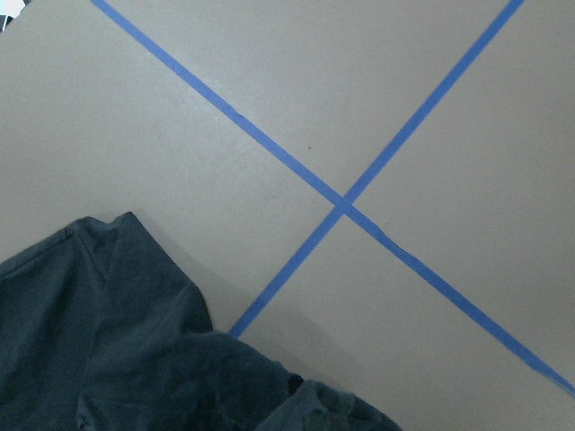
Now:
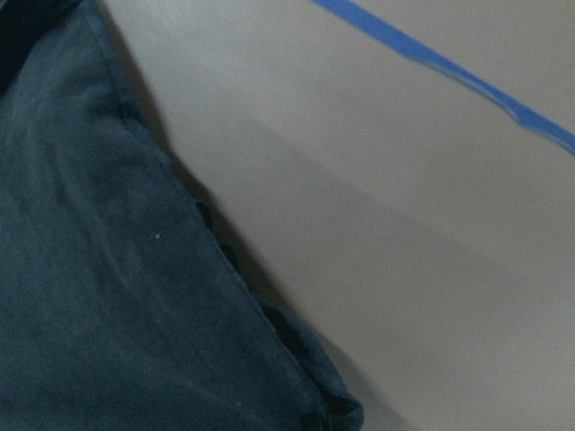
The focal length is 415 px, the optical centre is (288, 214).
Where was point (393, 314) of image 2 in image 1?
out of view
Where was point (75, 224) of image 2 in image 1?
out of view
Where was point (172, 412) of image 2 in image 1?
out of view
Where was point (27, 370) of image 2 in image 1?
out of view
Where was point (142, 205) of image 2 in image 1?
out of view
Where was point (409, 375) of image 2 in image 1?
out of view
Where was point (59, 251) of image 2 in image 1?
out of view
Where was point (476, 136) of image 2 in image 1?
out of view
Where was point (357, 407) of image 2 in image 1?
out of view
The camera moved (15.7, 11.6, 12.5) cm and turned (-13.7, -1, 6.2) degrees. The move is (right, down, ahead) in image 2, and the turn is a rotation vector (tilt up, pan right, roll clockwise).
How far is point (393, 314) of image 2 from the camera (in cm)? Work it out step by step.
Match in image 1: out of view, so can't triangulate
Depth ≈ 21.0 cm
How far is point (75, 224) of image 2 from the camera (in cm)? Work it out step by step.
Match in image 1: out of view, so can't triangulate
Depth ≈ 22.2 cm
